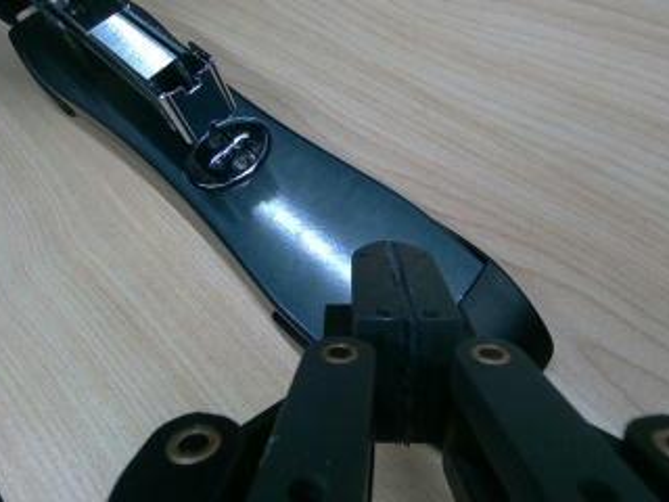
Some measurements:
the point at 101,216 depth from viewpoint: 16.3 centimetres
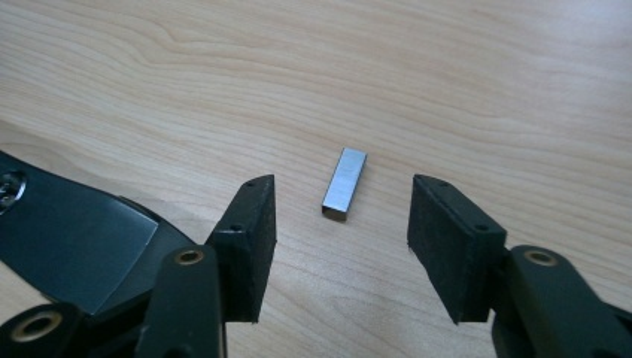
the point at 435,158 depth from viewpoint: 17.4 centimetres
